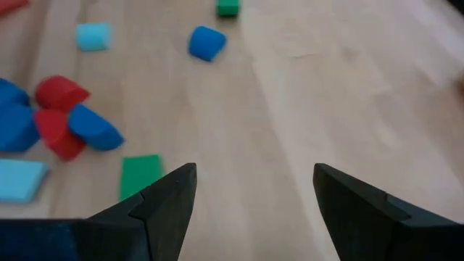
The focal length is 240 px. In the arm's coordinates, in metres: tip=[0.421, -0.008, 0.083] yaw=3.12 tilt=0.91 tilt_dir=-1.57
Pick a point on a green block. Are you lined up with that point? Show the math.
Green block: at (142, 167)
Spot straight below the gripper: (249, 214)
Gap right in the picture: about -0.081 m
Gap up in the picture: about 0.028 m
Picture right, in the arm's axes = (cos(yaw), sin(yaw)) = (cos(3.12), sin(3.12)) = (-1.000, 0.022)
Picture up, in the arm's axes = (-sin(yaw), cos(yaw)) = (-0.022, -1.000)
Move = gap right * picture right + gap up * picture up = -0.081 * (-1.000, 0.022) + 0.028 * (-0.022, -1.000) = (0.080, -0.030) m
Goal = tip + move = (0.421, -0.008) + (0.080, -0.030) = (0.501, -0.038) m
Distance to move = sqrt(0.080^2 + (-0.030)^2) = 0.085 m
Lined up (within 0.02 m)? 0.085 >= 0.02, so no
